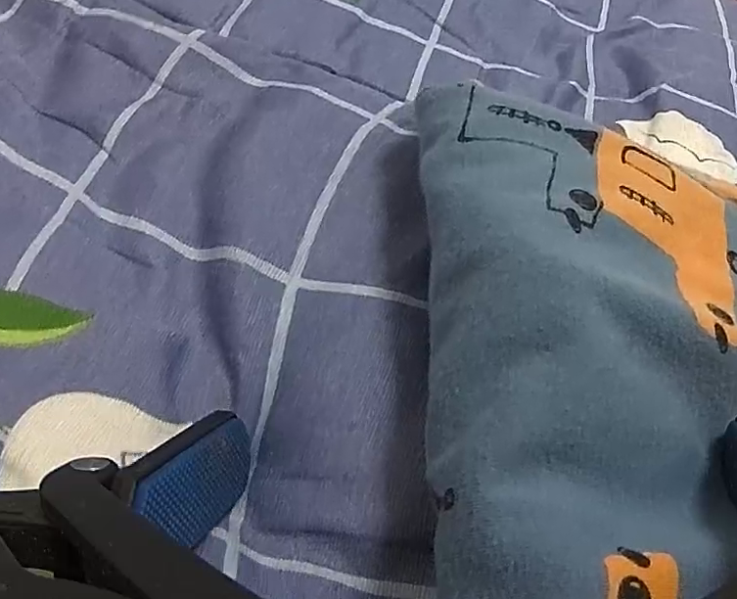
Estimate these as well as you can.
- What distance separates point (45, 399) from the camera?
- It's 0.142 m away.
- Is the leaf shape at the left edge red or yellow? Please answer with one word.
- Green
- For my depth test, please say which of the purple quilt located at (135, 46) and point (299, 564) is the farther object.
- The purple quilt located at (135, 46).
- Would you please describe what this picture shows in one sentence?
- A folded blue-grey cloth with orange cartoon prints lies on purple checked bedding, with a black gripper finger with a blue pad at the lower left.
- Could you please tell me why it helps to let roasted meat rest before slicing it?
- Resting helps the meat keep more of its juices when it is sliced.
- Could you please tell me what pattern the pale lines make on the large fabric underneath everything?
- The pale lines cross to form a wavy grid of large squares.
- For this image, determine the depth of point (409, 315).
- Roughly 0.175 m.
- Compare the depth of point (373, 389) and point (593, 453); which is closer to the camera?
- Looks like point (593, 453).
